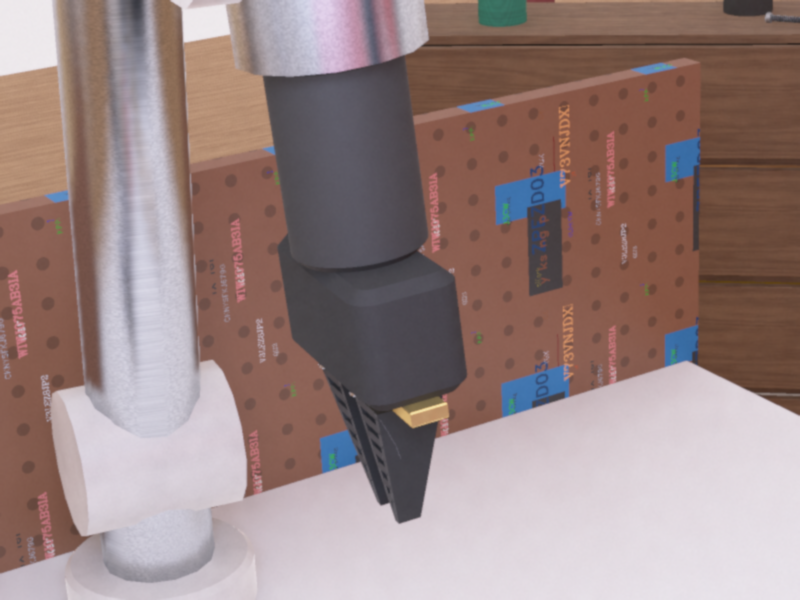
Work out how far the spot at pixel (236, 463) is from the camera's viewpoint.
46.5 inches

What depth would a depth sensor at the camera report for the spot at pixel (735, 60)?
86.8 inches

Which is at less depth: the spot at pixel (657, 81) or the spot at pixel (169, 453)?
the spot at pixel (169, 453)

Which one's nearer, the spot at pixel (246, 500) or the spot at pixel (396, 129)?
the spot at pixel (396, 129)

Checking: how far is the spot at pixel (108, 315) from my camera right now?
44.1 inches

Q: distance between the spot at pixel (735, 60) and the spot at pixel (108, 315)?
49.5 inches

